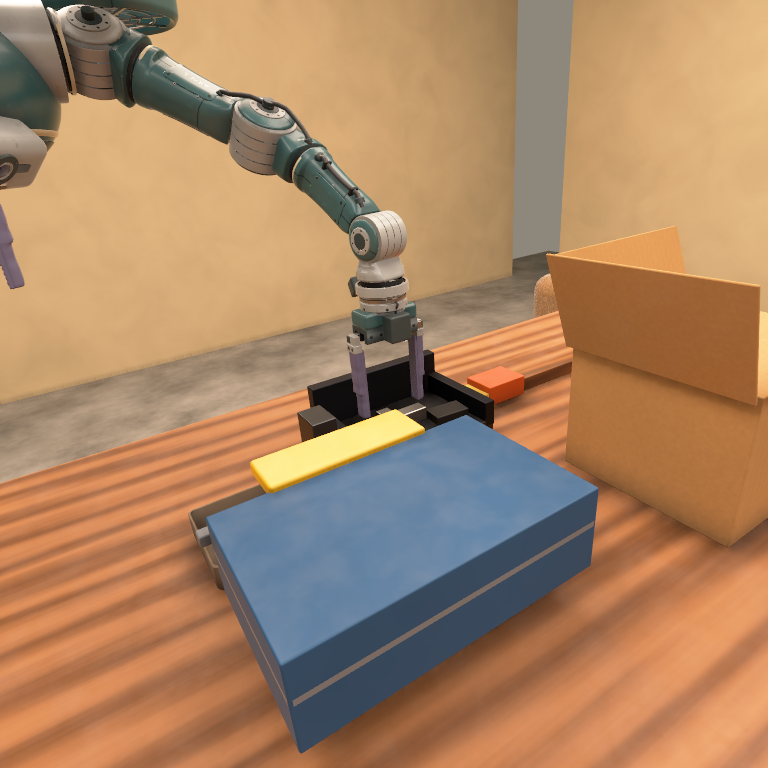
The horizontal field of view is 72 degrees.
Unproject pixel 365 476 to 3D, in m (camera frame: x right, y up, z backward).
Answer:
(-0.018, -0.089, -0.504)

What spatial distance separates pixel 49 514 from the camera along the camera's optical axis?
719mm

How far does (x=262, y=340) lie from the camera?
3.853 meters

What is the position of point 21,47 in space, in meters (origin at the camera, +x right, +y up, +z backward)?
(-0.423, 0.393, -0.614)

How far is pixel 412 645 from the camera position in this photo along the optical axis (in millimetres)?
389

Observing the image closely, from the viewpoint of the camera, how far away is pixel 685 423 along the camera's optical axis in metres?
0.565

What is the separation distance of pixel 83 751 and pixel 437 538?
0.331 meters

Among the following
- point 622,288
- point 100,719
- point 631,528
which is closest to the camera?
point 100,719

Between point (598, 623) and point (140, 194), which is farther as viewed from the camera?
point (140, 194)

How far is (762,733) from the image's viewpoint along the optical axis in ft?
1.291

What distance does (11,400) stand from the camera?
316.8 centimetres

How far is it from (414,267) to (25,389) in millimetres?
2901

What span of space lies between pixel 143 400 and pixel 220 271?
3.468ft

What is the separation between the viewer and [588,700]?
42.6 cm

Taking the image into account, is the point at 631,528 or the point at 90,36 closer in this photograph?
the point at 631,528

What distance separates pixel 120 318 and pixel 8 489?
2.849 metres

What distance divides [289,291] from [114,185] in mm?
1285

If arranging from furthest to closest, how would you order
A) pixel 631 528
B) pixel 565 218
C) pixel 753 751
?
pixel 565 218 → pixel 631 528 → pixel 753 751

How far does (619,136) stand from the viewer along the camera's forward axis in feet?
11.105

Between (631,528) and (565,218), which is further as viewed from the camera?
(565,218)

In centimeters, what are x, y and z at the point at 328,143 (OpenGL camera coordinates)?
(-39.0, 169.2, -369.8)

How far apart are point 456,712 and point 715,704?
204 mm

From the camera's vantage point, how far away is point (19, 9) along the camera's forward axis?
61.3cm
